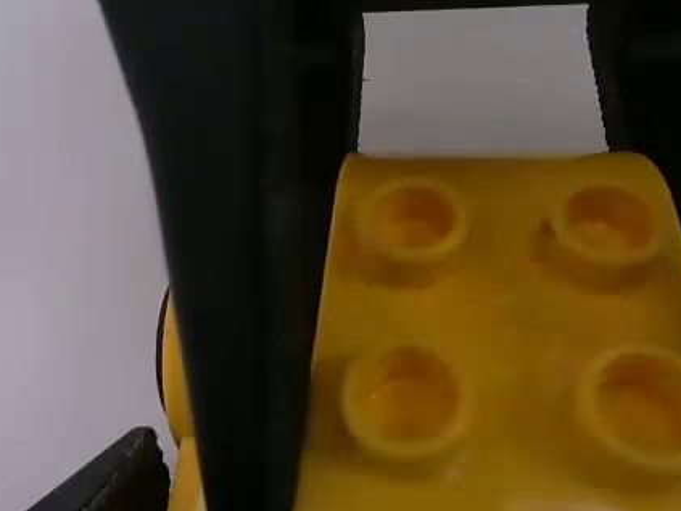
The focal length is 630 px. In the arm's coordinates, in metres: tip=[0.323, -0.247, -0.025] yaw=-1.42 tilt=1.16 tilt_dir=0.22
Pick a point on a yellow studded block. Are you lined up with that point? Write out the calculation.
Yellow studded block: pixel (512, 489)
Spot straight below the gripper: (353, 465)
Offset right in the image ≈ 0.019 m
Offset up in the image ≈ -0.019 m
Image right, in the arm's axes = (cos(yaw), sin(yaw)) = (cos(-1.42), sin(-1.42)) = (0.150, -0.989)
Image up, in the arm's axes = (-sin(yaw), cos(yaw)) = (0.989, 0.150)
Move = offset right × image right + offset up × image up = 0.019 × (0.150, -0.989) + (-0.019) × (0.989, 0.150) = (-0.016, -0.022) m
Goal = tip + move = (0.323, -0.247) + (-0.016, -0.022) = (0.307, -0.269) m
Distance to move = √((-0.016)² + (-0.022)²) = 0.027 m
Lined up (within 0.02 m)? 0.027 ≥ 0.02, so no
